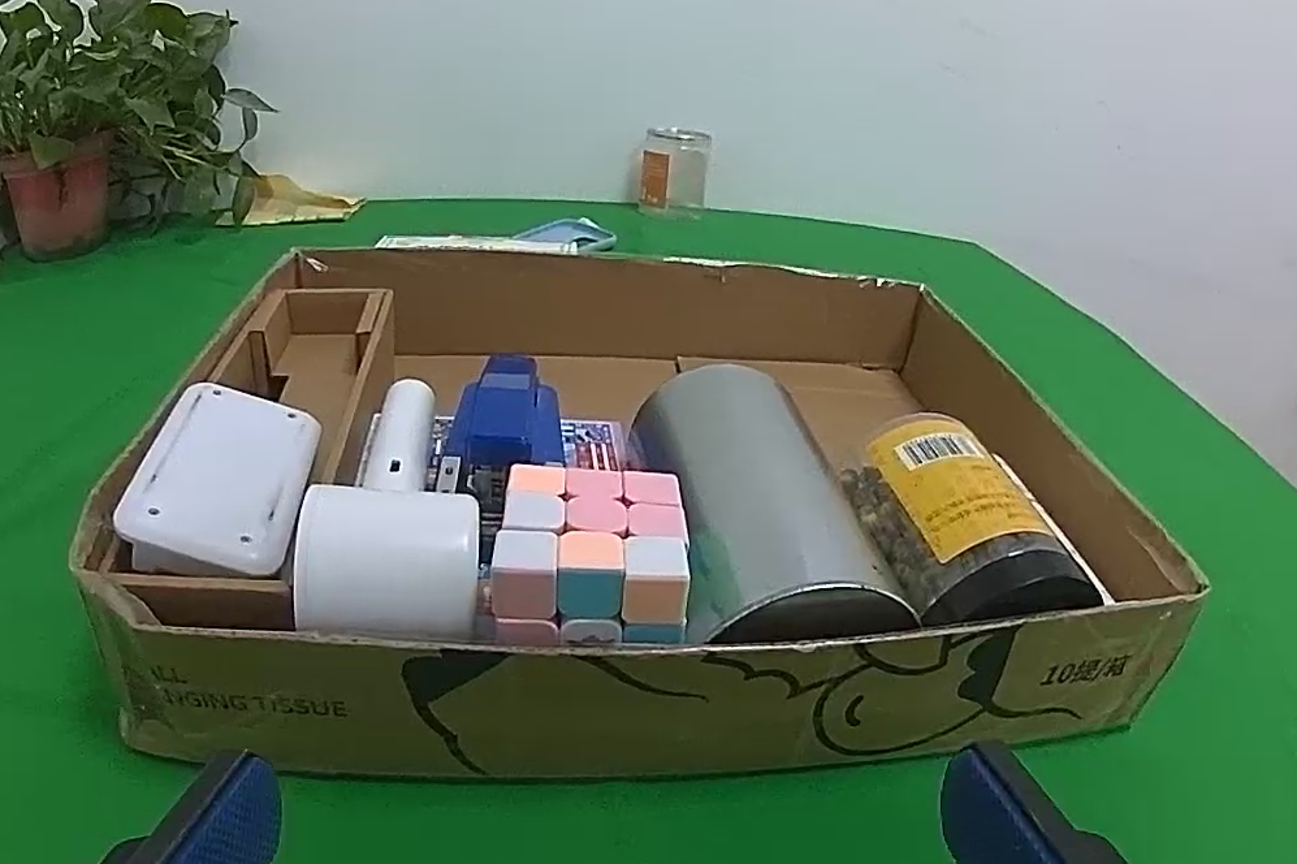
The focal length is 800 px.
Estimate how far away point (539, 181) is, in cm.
100.9
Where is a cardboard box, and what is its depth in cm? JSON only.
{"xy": [204, 660], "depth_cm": 23.6}
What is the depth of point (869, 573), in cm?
25.5
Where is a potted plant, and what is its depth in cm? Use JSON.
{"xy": [96, 96], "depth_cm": 63.5}
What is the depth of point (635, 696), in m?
0.26
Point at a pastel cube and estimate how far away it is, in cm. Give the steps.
Position in the image: (523, 554)
Edge pixels: (523, 620), (525, 530)
Size in pixels = √((525 - 523)² + (620 - 530)²) = 90 px
Physical size ≈ 2.7 cm
Distance from the camera = focal length × physical size / size in pixels = 800 × 2.7 / 90 = 24.0 cm
